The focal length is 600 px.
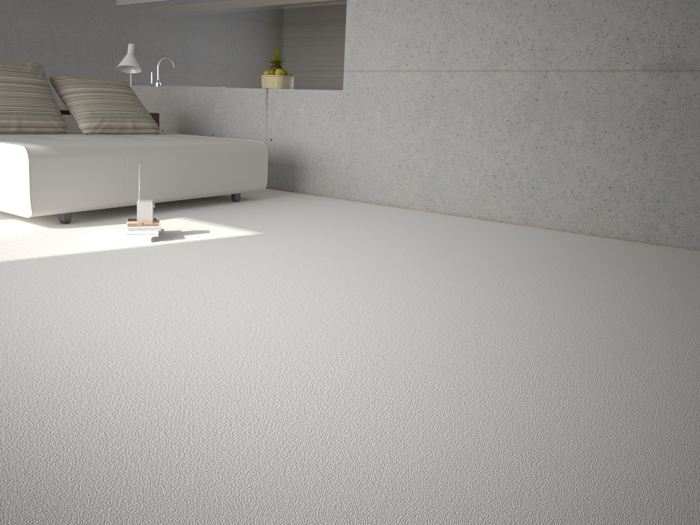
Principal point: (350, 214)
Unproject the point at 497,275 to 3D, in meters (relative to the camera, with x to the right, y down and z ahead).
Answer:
(0.77, 0.32, 3.17)

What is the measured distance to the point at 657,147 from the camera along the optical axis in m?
4.15

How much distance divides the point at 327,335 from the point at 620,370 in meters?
1.01

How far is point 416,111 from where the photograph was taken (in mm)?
5175

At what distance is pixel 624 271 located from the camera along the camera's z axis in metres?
3.39

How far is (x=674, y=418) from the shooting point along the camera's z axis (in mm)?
1709

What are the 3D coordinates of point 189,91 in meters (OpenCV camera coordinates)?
(-1.81, -1.37, 6.78)

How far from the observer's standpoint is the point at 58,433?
4.86ft

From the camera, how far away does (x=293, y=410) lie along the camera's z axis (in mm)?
1651

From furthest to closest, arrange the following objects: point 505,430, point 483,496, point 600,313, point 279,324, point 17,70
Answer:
1. point 17,70
2. point 600,313
3. point 279,324
4. point 505,430
5. point 483,496

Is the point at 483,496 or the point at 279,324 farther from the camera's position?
the point at 279,324

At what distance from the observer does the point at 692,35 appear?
3964mm

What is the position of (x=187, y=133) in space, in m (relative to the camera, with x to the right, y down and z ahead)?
(-1.85, -0.92, 6.87)

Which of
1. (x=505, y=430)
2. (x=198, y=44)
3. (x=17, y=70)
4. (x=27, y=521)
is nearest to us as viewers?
(x=27, y=521)

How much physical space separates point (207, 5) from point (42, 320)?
18.3ft

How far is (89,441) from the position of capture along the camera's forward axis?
145 centimetres

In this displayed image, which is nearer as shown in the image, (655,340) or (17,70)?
(655,340)

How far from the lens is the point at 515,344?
2.22m

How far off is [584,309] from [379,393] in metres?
1.31

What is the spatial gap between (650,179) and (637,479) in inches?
128

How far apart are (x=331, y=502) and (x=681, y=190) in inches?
146

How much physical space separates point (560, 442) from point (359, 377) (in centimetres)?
61
